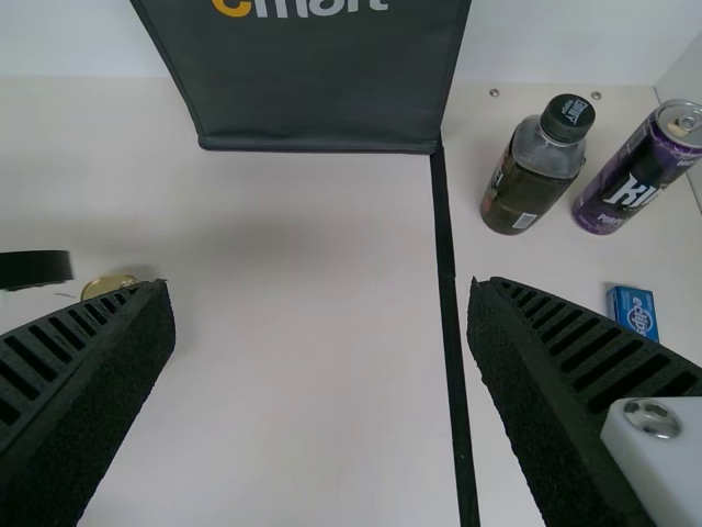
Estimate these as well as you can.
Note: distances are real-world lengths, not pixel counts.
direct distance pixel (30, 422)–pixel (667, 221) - 61.6 cm.
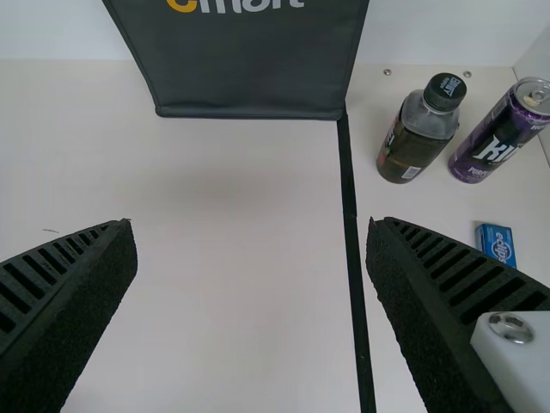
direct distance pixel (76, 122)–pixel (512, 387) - 62.2 cm.
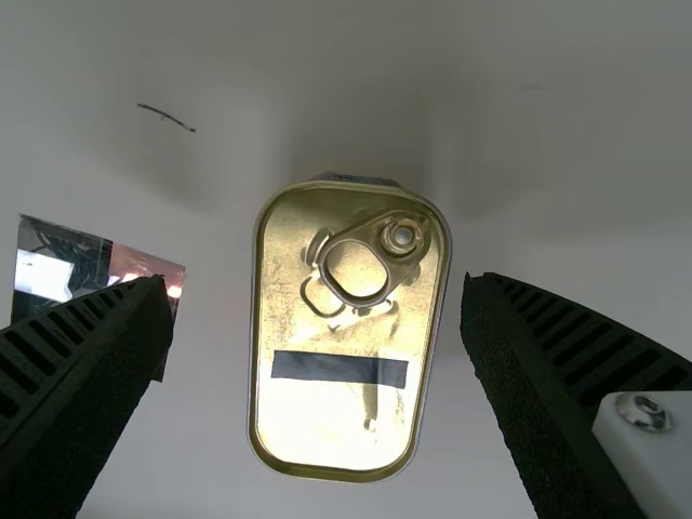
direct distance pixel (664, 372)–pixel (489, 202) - 10.4 cm.
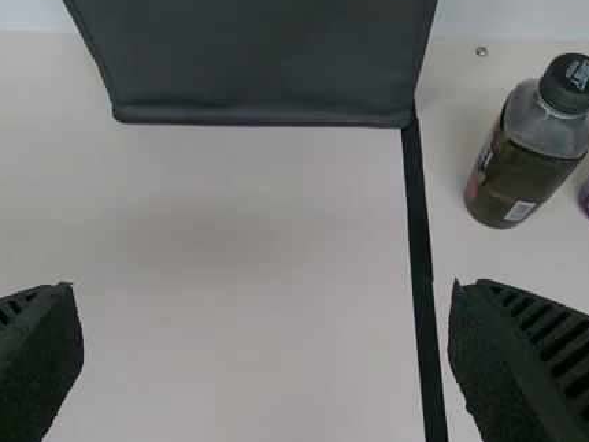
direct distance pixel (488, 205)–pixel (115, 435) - 36.0 cm.
